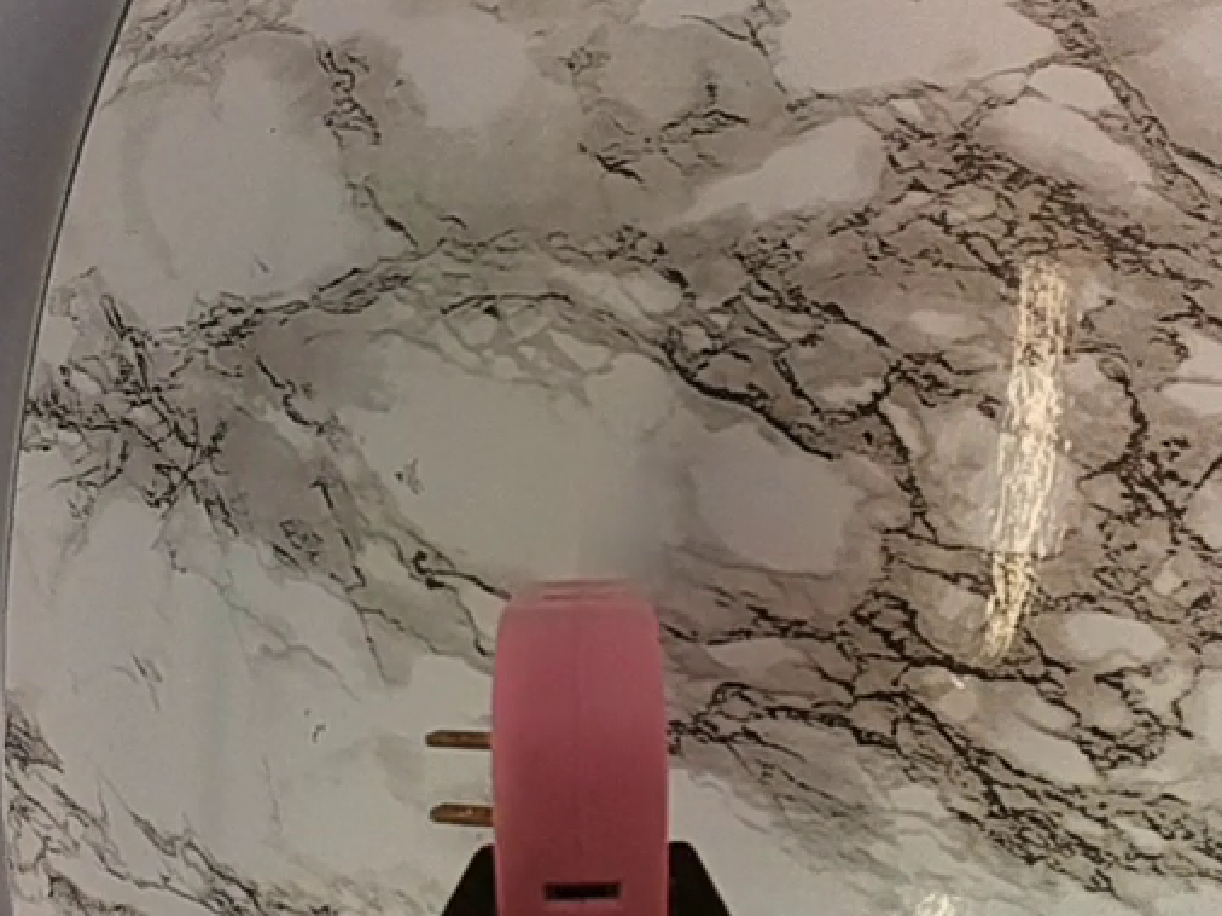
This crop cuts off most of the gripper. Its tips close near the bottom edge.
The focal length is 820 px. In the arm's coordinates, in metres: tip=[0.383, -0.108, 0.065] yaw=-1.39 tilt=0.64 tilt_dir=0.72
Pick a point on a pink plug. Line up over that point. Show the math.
Pink plug: at (583, 779)
Where the gripper would land: (699, 762)
Gap right in the image: about 0.010 m, ignoring height (the point only appears left of the landing spot because of the viewpoint)
Gap up in the image: about 0.021 m, ignoring height (the point only appears below the landing spot because of the viewpoint)
Image right, in the arm's axes = (cos(yaw), sin(yaw)) = (cos(-1.39), sin(-1.39)) = (0.180, -0.984)
Image up, in the arm's axes = (-sin(yaw), cos(yaw)) = (0.984, 0.180)
Move = gap right * image right + gap up * image up = 0.010 * (0.180, -0.984) + 0.021 * (0.984, 0.180) = (0.022, -0.006) m
Target = tip + move = (0.383, -0.108) + (0.022, -0.006) = (0.405, -0.114) m
Length of the move = sqrt(0.022^2 + (-0.006)^2) = 0.023 m
Lined up before the move (within 0.02 m)? 0.023 >= 0.02, so no
